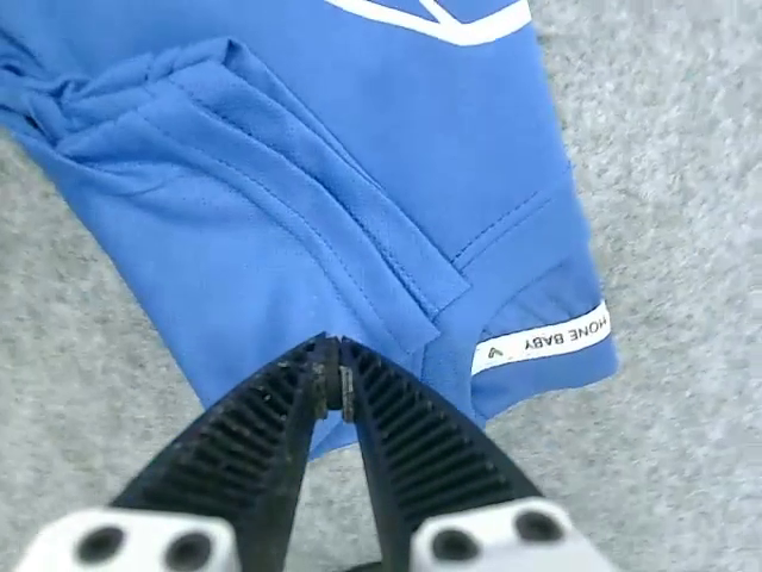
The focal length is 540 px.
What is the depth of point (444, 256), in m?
0.169
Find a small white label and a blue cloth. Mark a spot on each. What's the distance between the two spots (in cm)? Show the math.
Small white label: at (569, 336), depth ~ 18.0 cm
Blue cloth: at (289, 169), depth ~ 16.1 cm
Difference in the image plane ~ 10.4 cm
Depth difference = 18.0 - 16.1 = 1.9 cm
Distance = sqrt(difference in the image plane**2 + depth difference**2) = sqrt(10.4**2 + 1.9**2) = 10.6 cm
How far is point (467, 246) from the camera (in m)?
0.169
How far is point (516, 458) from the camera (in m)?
0.216
